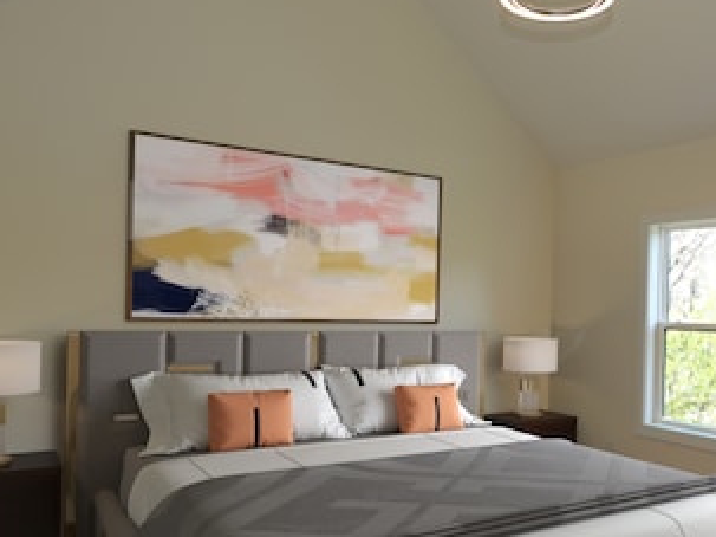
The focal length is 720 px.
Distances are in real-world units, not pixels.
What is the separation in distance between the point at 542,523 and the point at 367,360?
235cm

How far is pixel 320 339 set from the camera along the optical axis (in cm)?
450

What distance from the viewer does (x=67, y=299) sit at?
13.3 ft

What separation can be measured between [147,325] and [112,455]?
0.70 meters

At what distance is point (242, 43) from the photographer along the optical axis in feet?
14.6

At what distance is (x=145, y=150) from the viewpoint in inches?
165

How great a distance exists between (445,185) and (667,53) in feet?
5.64

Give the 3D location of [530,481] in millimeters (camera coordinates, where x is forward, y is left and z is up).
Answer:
(2730, -681, -842)

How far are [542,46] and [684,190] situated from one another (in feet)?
4.26

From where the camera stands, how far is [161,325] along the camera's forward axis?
166 inches

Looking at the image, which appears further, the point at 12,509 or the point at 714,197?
the point at 714,197

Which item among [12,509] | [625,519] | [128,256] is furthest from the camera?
[128,256]

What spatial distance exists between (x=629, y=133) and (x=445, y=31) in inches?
56.9

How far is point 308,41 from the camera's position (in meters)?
4.64

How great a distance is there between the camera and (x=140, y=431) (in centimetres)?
401

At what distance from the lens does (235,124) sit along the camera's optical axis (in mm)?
4420

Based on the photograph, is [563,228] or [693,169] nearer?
[693,169]

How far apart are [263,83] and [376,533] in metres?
3.04

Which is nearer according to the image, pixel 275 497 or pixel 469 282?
pixel 275 497

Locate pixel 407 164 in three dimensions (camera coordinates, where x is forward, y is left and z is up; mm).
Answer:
(4920, -360, 687)

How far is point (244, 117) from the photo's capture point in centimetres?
445

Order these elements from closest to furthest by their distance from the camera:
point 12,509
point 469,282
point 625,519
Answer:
point 625,519
point 12,509
point 469,282

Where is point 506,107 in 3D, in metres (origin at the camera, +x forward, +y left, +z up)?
(5.31, -1.12, 1.18)
